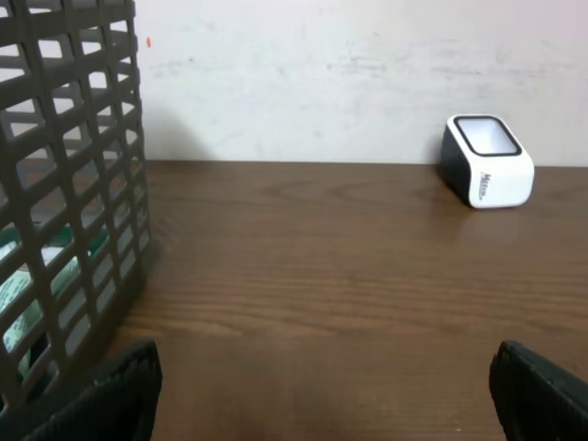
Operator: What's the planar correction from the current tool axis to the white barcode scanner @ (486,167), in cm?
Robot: The gripper should go 20 centimeters right and 8 centimeters down.
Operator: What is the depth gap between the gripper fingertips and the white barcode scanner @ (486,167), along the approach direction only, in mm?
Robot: That'd be 390 millimeters.
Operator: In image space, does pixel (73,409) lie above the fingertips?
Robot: No.
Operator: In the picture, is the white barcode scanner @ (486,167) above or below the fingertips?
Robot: The white barcode scanner @ (486,167) appears above the fingertips in the picture.
